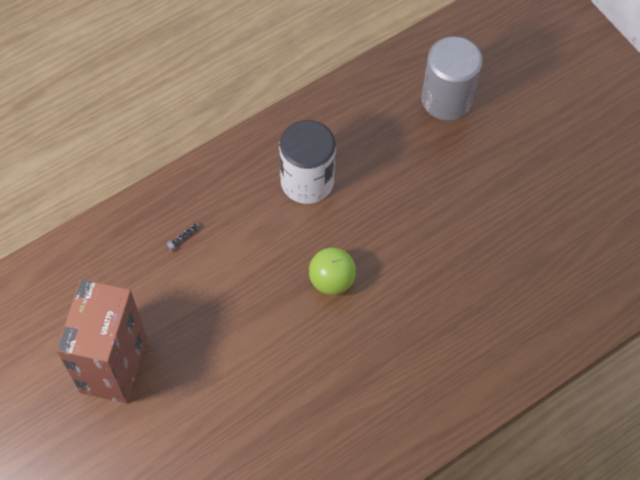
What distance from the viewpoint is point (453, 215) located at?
5.348 feet

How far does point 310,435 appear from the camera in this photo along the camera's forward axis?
1.495 m

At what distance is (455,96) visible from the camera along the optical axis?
64.24 inches

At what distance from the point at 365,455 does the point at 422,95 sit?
20.91 inches

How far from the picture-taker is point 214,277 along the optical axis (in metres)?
1.586

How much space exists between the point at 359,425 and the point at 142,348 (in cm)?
29.9

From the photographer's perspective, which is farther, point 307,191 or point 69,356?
point 307,191

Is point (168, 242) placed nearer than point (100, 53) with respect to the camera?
Yes

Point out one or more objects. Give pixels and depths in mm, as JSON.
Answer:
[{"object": "can", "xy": [451, 77], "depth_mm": 1596}]

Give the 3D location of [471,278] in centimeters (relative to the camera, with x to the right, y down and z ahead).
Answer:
(20.5, 5.2, 159.0)

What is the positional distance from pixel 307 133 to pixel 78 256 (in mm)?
354

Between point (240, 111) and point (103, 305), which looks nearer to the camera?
point (103, 305)

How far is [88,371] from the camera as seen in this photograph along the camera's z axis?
1415 mm

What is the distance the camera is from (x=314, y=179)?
156.7 centimetres

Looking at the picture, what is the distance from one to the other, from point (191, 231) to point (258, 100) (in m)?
0.869

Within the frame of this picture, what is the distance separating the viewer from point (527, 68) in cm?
173.4

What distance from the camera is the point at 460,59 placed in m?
1.608

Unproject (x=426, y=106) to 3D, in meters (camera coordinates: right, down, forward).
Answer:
(0.153, -0.192, 1.689)
